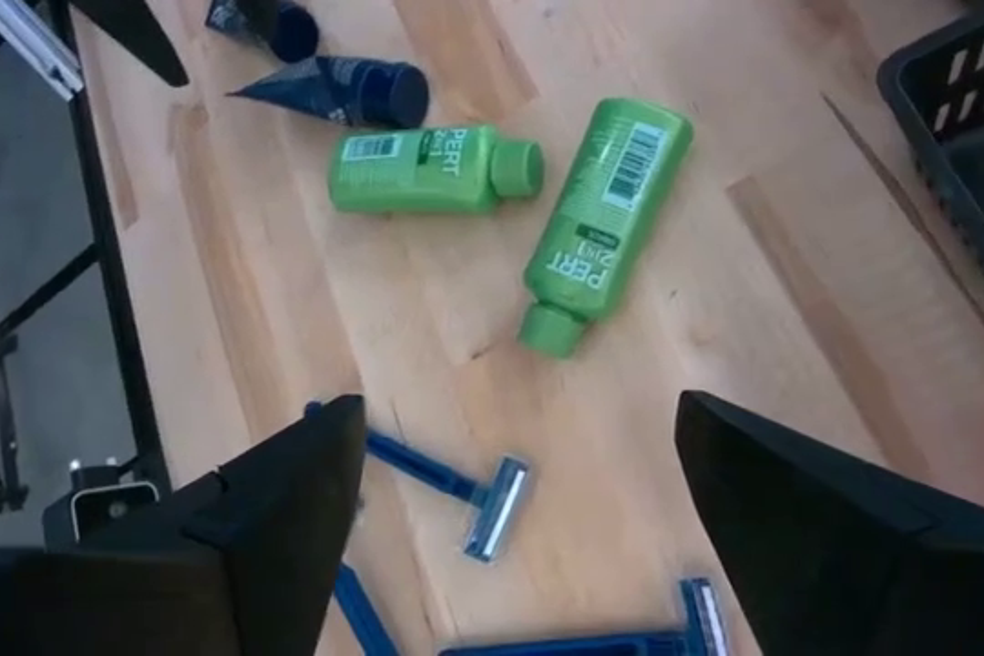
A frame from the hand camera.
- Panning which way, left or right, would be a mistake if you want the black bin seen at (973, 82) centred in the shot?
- Left
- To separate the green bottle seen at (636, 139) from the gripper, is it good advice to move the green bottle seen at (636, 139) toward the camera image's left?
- No
